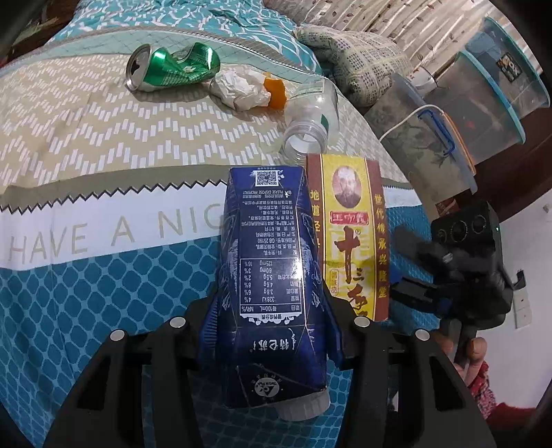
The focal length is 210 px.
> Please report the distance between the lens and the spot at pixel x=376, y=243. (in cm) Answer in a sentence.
It's 13.5 cm away.
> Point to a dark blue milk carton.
x=269, y=262
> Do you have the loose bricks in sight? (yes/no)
No
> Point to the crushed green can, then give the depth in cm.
x=171, y=67, 14.3 cm
